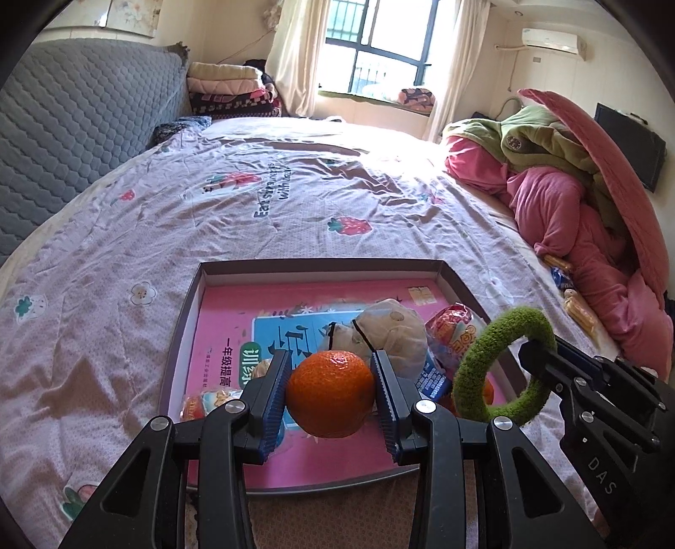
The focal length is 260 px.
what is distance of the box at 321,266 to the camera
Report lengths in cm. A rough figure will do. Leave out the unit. 30
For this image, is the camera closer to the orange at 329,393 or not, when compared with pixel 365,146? Yep.
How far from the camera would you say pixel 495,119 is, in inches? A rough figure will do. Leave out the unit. 89
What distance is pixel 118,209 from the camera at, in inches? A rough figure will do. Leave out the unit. 14
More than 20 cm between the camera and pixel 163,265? Yep.
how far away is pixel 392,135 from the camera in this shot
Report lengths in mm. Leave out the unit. 1166
